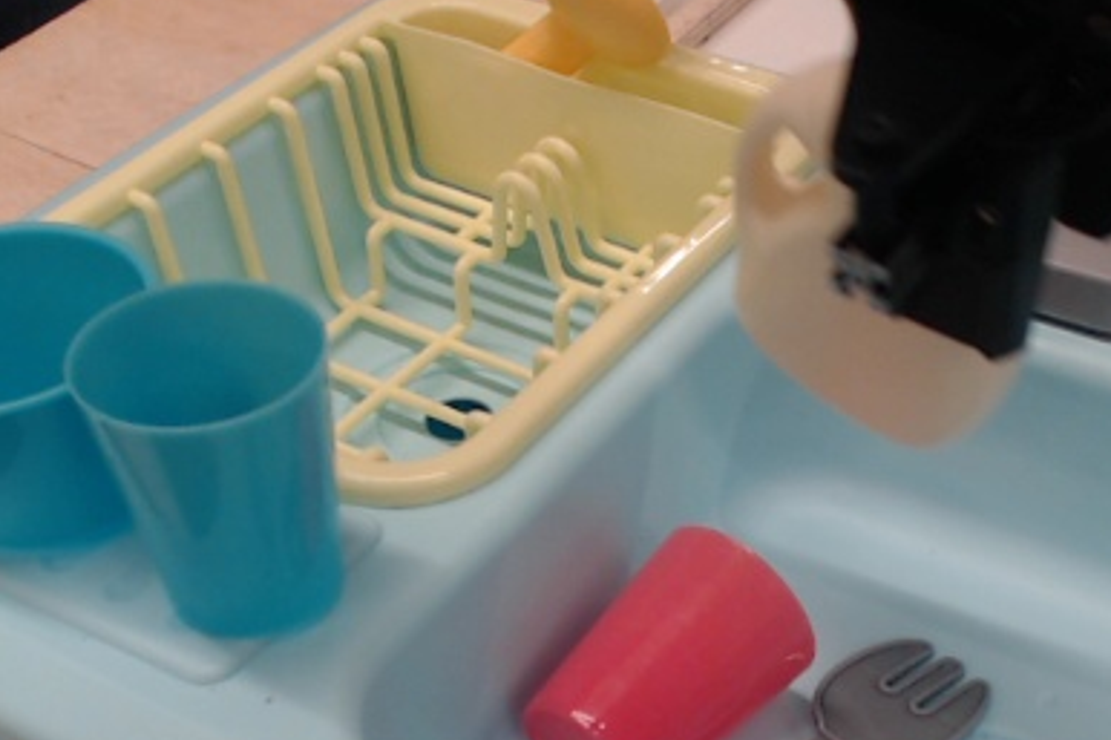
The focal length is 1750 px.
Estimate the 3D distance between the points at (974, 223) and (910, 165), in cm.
2.9
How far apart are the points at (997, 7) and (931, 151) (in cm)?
2.9
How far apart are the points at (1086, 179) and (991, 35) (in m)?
0.07
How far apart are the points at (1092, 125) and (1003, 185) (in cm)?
5.3
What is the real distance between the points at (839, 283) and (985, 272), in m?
0.03
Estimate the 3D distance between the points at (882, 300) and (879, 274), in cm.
0.5
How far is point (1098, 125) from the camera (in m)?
0.30
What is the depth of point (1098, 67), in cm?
29.1
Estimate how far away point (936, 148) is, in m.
0.24
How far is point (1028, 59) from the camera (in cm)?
24.9
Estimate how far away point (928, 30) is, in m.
0.25
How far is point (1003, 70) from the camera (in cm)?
24.8
